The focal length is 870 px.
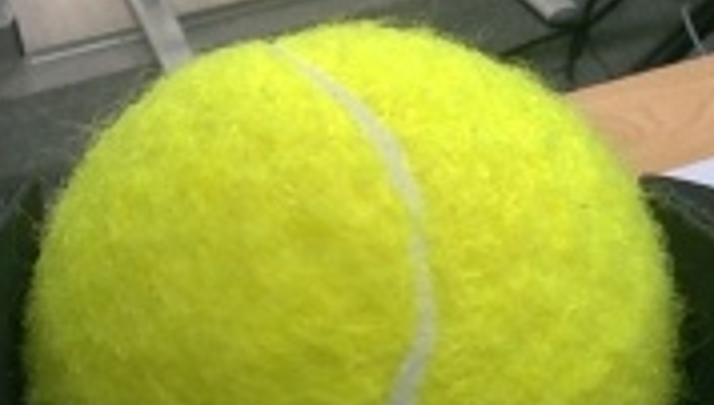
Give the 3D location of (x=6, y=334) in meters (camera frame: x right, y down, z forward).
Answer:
(-0.038, 0.014, 0.091)

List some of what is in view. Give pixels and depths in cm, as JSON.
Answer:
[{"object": "ball", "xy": [342, 342], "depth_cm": 7.6}]

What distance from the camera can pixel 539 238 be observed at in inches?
3.28

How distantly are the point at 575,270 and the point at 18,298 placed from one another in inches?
2.38

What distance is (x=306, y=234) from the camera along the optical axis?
0.08 metres

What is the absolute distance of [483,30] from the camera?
72.98 inches

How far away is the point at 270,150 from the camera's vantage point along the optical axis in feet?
0.27

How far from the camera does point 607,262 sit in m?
0.09

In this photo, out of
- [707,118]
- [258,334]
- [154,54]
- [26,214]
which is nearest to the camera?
[258,334]

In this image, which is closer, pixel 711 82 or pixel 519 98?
pixel 519 98

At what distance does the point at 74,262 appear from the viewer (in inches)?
3.48

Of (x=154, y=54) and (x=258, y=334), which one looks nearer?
(x=258, y=334)

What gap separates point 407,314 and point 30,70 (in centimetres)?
174.2

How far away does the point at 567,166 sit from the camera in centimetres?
9.0

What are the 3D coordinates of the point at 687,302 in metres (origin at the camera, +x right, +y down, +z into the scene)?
(0.037, 0.012, 0.102)

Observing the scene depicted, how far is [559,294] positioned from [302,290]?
0.080 ft

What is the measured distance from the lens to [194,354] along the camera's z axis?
7.8 cm

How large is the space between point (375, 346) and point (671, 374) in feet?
0.12
